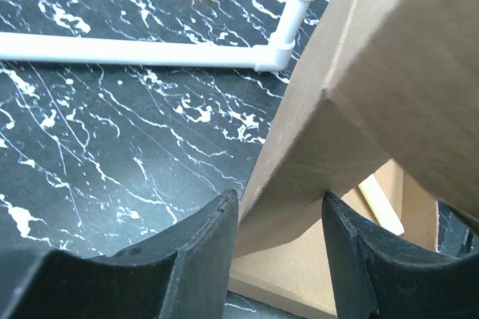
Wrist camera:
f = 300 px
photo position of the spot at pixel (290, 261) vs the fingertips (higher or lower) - lower
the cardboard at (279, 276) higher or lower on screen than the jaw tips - lower
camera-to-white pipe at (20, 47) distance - 29.8 centimetres
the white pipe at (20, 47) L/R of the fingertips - left
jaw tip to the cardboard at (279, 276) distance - 15.5 centimetres
